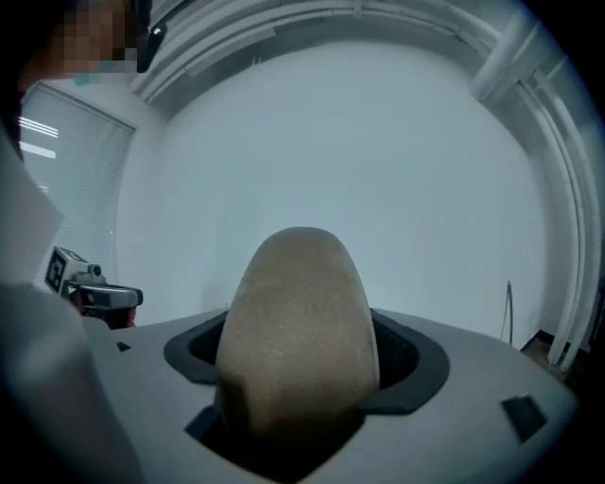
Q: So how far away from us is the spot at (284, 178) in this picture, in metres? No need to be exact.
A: 0.62 m.
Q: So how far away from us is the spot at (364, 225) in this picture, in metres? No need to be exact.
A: 0.54 m.
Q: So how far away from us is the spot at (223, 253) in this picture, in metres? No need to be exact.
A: 0.68 m.
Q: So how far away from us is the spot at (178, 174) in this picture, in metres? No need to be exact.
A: 0.81 m.
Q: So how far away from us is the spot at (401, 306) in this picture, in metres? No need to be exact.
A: 0.50 m.
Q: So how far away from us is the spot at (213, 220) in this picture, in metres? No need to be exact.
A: 0.70 m.
